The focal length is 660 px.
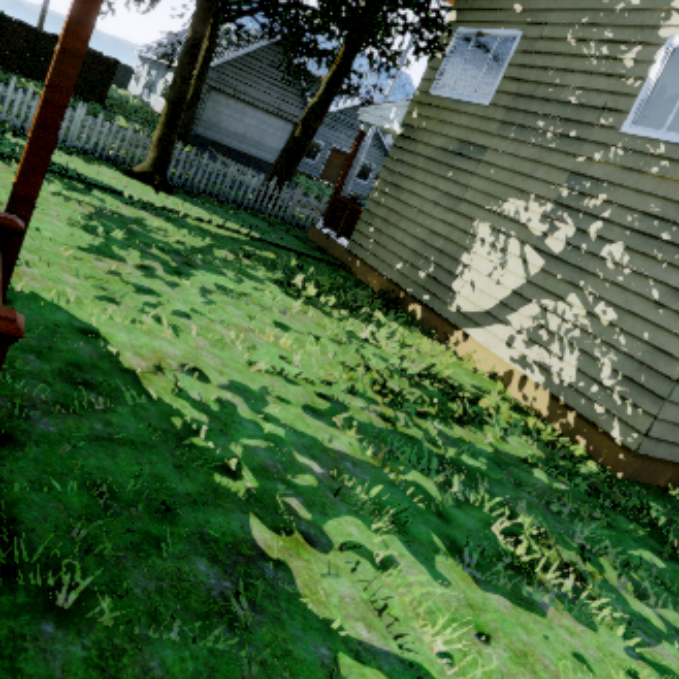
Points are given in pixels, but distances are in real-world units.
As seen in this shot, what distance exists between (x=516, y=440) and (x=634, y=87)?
5395mm

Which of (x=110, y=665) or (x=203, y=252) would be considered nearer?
(x=110, y=665)

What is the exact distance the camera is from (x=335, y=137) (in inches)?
1576

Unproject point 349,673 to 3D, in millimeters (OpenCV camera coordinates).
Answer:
(26, 1563, 3304)

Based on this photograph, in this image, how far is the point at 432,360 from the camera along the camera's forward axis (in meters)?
9.92

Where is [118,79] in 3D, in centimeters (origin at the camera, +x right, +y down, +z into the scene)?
(-1691, -1987, 4727)

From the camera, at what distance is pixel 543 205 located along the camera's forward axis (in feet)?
34.5

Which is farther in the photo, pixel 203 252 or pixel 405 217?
pixel 405 217

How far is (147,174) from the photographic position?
13996 mm

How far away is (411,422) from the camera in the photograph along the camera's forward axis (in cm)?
728

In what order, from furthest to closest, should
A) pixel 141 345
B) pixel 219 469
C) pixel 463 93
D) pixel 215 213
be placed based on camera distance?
1. pixel 215 213
2. pixel 463 93
3. pixel 141 345
4. pixel 219 469

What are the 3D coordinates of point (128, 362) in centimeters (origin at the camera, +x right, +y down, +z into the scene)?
(-182, 18, 554)

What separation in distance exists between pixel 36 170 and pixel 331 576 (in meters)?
2.88

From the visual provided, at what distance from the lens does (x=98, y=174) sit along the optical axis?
41.5 ft

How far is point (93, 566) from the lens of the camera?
328 cm

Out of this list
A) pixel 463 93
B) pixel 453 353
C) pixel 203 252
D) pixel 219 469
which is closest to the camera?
pixel 219 469

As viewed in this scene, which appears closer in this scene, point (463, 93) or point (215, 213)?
point (463, 93)

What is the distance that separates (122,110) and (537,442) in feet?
90.0

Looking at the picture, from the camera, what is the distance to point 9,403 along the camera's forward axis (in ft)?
13.5

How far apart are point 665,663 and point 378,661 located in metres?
2.49

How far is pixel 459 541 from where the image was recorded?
17.3 ft

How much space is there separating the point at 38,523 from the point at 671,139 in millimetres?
8915

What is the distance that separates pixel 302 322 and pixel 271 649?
595 cm
